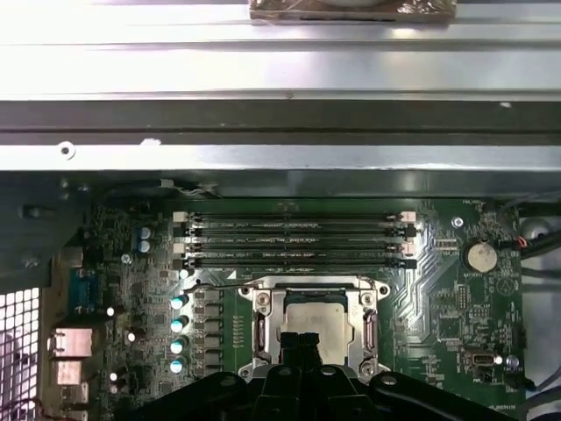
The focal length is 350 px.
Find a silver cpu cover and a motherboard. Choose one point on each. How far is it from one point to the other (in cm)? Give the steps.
Silver cpu cover: at (336, 307), depth: about 22.8 cm
Motherboard: at (178, 288), depth: about 23.7 cm
Difference in the image plane: about 10.7 cm
Depth difference = 23.7 - 22.8 = 0.9 cm
Distance = sqrt(difference in the image plane^2 + depth difference^2) = sqrt(10.7^2 + 0.9^2) = 10.7 cm
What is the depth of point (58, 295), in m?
0.214
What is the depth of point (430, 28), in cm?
27.1
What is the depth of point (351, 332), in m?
0.229
